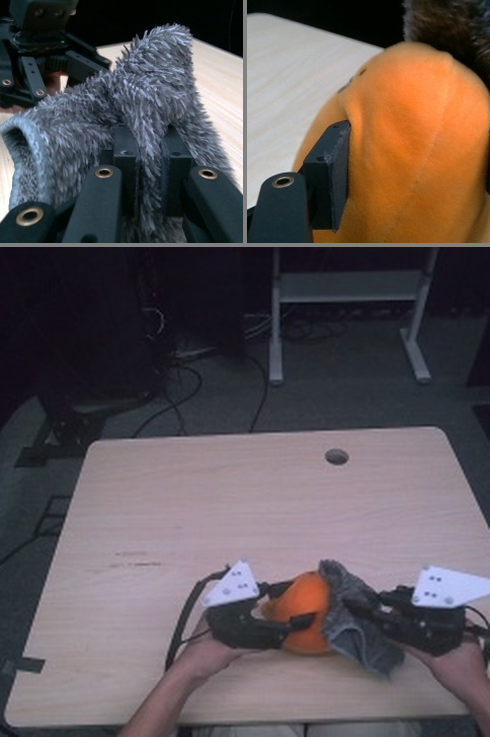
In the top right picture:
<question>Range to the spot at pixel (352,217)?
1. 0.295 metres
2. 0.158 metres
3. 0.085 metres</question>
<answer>3</answer>
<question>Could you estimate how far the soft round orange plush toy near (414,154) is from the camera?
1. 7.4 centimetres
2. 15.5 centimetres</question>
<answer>1</answer>
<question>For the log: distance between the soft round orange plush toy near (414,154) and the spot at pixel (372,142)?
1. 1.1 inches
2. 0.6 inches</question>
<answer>2</answer>
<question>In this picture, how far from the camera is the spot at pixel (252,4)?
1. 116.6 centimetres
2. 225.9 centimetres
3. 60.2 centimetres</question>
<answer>1</answer>
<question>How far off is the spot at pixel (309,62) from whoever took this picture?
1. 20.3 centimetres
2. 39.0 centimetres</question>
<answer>2</answer>
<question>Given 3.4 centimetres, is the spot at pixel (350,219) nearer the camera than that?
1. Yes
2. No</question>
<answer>2</answer>
